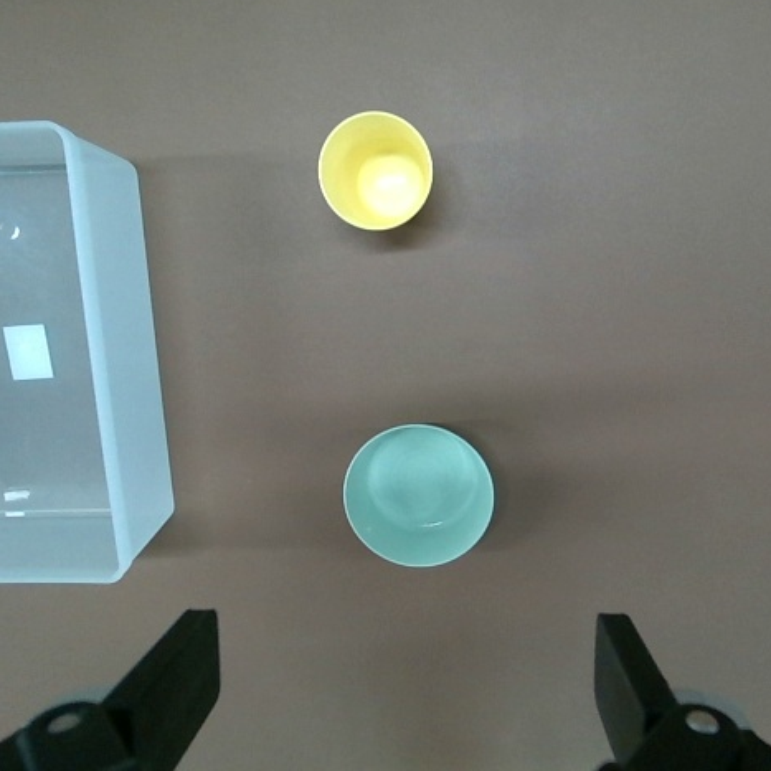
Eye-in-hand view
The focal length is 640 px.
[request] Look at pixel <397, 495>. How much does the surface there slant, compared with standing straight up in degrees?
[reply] 86 deg
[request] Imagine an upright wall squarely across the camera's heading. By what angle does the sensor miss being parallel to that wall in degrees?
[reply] 75 deg
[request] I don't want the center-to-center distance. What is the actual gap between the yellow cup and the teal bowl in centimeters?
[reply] 16 cm
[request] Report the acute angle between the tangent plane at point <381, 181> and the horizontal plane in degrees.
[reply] 2 deg
